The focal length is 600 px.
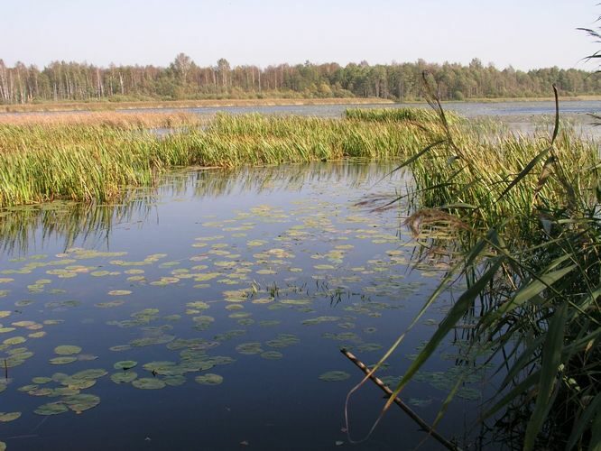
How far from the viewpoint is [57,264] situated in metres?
5.68

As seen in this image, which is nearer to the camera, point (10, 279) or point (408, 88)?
point (10, 279)

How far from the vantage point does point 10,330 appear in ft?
13.1

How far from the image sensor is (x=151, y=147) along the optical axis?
1348cm

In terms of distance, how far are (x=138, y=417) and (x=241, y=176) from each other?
9.48m

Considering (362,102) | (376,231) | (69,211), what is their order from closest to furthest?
(376,231)
(69,211)
(362,102)

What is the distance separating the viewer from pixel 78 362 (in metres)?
3.52

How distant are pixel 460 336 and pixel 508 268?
59 centimetres

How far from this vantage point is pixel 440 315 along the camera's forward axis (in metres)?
4.29

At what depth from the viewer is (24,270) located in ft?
18.0

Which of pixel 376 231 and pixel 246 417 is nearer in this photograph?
pixel 246 417

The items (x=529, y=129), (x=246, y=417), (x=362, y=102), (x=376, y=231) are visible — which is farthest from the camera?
(x=362, y=102)

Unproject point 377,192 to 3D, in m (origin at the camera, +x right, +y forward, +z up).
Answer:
(1.22, 9.55, 0.52)

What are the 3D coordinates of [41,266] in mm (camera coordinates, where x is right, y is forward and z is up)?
(-2401, 5617, -381)

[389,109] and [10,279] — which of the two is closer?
[10,279]

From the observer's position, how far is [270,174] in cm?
1231

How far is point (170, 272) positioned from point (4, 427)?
2546 mm

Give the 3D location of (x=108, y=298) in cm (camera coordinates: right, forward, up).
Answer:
(-149, 470, -56)

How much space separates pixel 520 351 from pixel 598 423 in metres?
2.10

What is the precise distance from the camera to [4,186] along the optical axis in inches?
345

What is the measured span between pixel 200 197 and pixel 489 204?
583 cm

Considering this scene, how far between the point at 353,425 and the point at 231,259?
3024 mm

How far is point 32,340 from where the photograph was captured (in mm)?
3850
